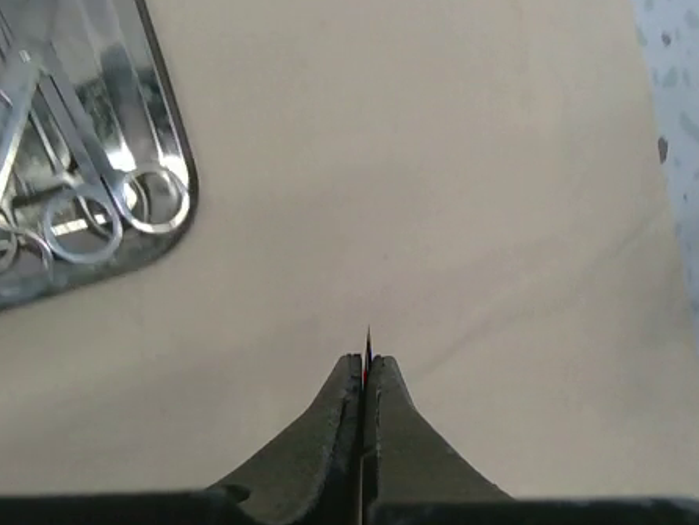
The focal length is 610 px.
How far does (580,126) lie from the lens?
0.362m

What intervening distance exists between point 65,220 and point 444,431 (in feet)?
0.675

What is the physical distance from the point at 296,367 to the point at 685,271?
0.972 feet

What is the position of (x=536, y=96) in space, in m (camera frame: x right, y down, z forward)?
(0.109, -0.097, 0.346)

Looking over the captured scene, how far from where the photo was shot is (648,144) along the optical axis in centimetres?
39.1

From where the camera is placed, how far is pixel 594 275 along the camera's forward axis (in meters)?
0.369

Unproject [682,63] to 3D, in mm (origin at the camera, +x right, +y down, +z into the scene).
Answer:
(233, -140, 406)

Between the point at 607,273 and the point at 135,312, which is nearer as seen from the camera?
the point at 135,312

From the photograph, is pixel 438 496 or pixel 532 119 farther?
pixel 532 119

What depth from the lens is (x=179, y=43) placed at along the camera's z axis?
26.0cm

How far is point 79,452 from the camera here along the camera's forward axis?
0.246m

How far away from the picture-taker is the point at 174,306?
0.855 ft

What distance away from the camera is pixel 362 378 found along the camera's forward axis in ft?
0.410

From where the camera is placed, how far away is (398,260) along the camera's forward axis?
1.006 feet

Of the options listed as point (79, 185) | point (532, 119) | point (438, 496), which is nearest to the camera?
point (438, 496)

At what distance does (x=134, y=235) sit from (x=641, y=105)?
0.324 meters

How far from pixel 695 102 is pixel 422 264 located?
261 millimetres

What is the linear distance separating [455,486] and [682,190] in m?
0.411

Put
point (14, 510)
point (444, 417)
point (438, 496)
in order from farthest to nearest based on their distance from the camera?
point (444, 417) → point (438, 496) → point (14, 510)

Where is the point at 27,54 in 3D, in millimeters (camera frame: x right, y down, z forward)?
(-117, -76, 233)

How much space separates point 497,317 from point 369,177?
0.354 ft

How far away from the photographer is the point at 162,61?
0.254m

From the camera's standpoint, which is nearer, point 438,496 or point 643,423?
point 438,496
